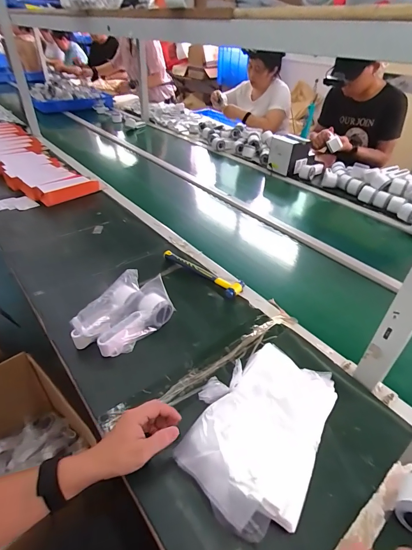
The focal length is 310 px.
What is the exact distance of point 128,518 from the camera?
25.12 inches

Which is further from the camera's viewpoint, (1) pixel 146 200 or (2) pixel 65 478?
(1) pixel 146 200

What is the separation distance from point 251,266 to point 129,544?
61.70 inches

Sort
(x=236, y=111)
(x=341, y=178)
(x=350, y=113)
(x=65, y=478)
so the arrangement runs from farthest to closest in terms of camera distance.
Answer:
(x=236, y=111)
(x=350, y=113)
(x=341, y=178)
(x=65, y=478)

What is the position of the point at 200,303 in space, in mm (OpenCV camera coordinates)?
(-13, 67, 738)

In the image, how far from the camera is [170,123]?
199.5cm

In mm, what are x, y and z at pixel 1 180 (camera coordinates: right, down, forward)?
(-821, -377, 1256)

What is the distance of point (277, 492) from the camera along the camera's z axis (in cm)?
40.0

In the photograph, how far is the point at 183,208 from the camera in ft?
5.91

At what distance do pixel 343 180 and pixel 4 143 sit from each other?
61.76 inches

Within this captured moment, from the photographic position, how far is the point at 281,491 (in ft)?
1.32

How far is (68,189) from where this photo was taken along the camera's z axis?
1.11 m

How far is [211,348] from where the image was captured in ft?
2.09

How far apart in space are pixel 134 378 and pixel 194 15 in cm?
70.9

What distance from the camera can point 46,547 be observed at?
56.5cm

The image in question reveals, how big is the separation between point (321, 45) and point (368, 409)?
56.5 centimetres

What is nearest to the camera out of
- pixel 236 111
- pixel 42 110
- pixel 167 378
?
pixel 167 378

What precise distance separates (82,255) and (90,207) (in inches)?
11.68

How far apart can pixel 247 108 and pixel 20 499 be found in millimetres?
2063

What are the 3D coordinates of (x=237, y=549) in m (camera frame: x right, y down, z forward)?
(0.039, 0.344, 0.393)

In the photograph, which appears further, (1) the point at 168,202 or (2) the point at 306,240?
(1) the point at 168,202

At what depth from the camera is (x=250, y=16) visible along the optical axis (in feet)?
1.69

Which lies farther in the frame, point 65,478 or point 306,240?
point 306,240
